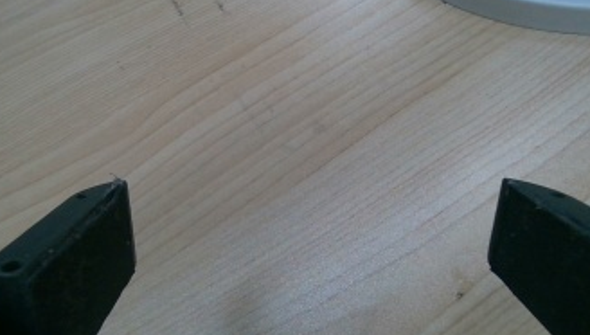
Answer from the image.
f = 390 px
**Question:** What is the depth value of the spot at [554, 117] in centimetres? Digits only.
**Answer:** 15.8

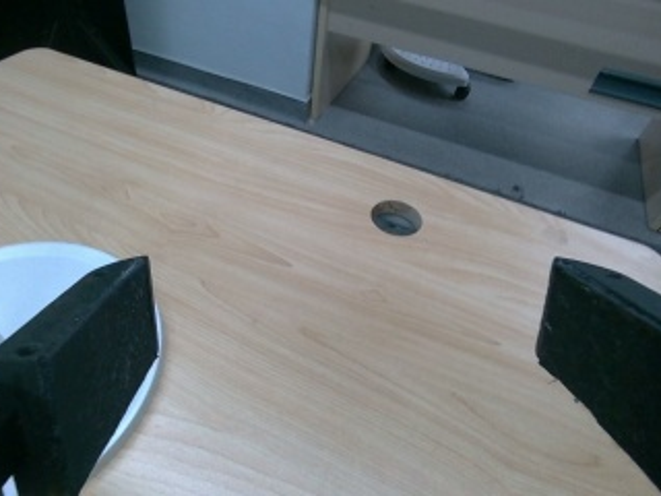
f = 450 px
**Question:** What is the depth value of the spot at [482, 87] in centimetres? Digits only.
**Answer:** 193.7

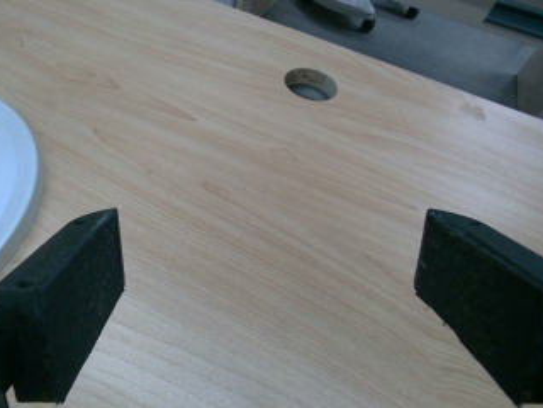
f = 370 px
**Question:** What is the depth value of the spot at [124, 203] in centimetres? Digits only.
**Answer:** 22.4

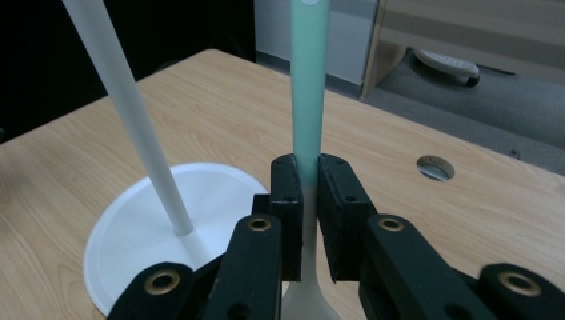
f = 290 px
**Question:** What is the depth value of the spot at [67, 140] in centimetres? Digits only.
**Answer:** 45.6

